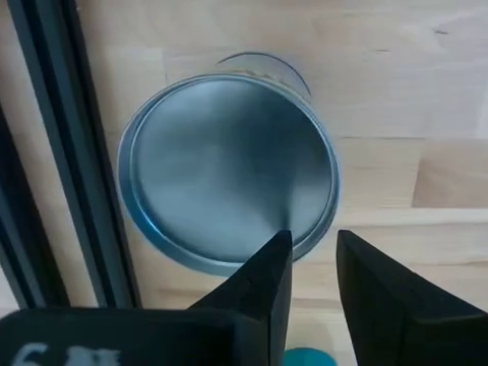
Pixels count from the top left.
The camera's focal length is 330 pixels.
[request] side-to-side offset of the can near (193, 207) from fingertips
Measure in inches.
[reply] left 1.7 in
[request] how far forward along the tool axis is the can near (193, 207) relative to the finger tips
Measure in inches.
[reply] ~0.6 in
